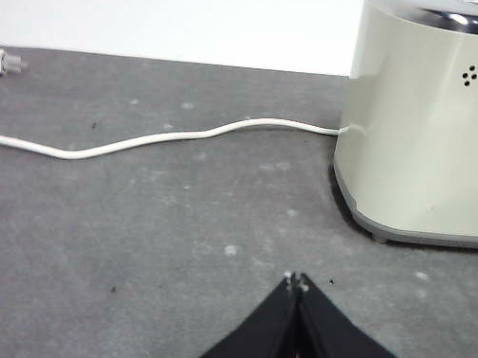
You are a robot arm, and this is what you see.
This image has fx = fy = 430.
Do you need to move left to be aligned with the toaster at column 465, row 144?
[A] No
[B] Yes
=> [A] No
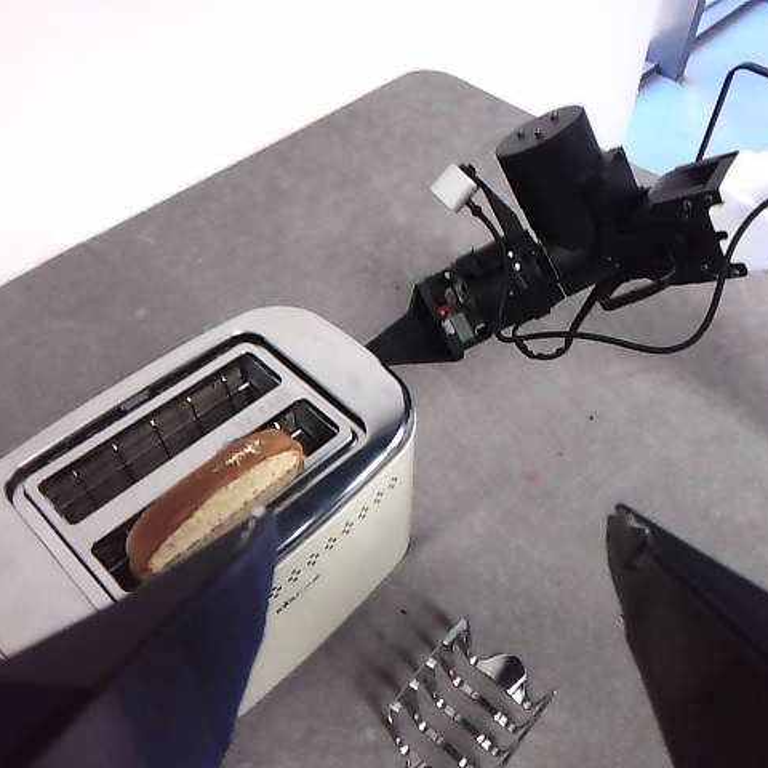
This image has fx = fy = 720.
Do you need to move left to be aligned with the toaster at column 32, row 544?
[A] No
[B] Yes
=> [B] Yes
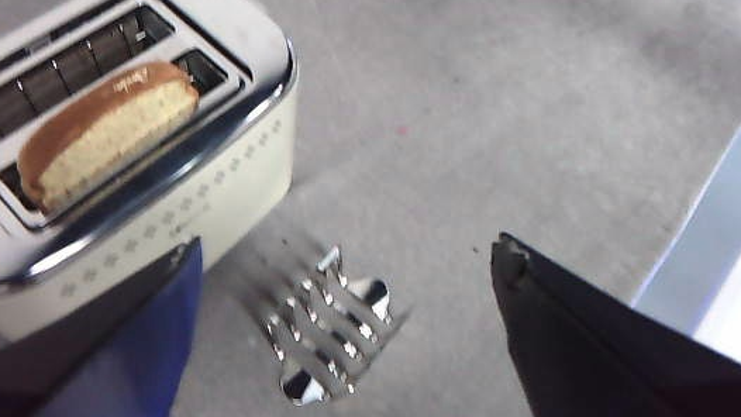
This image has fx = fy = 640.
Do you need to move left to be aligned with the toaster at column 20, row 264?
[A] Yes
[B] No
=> [A] Yes
